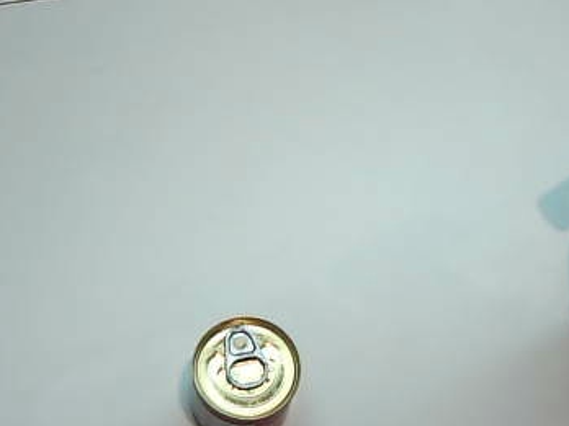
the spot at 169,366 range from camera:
40.6 centimetres
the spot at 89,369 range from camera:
40.1 centimetres
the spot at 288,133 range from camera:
52.0 centimetres
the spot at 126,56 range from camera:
54.5 centimetres
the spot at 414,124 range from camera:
54.1 centimetres
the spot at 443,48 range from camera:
59.8 centimetres
